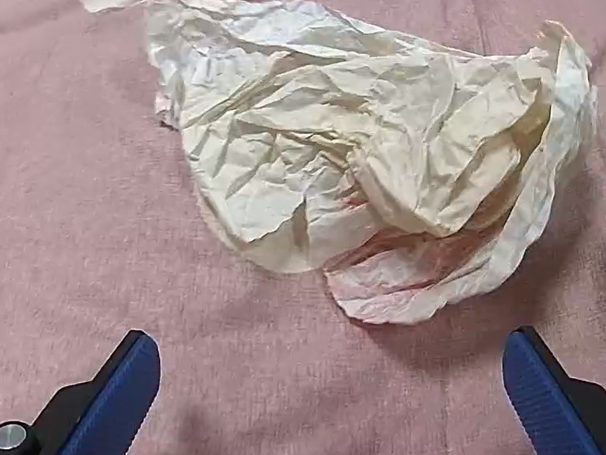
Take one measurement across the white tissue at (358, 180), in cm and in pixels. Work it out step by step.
True size ≈ 11.0 cm
Opposite edges: (346, 313), (373, 25)
Size in the image = √((373 - 346)² + (313 - 25)²) = 289 px
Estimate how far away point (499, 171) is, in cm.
15.4
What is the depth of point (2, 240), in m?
0.17
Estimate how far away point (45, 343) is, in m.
0.14
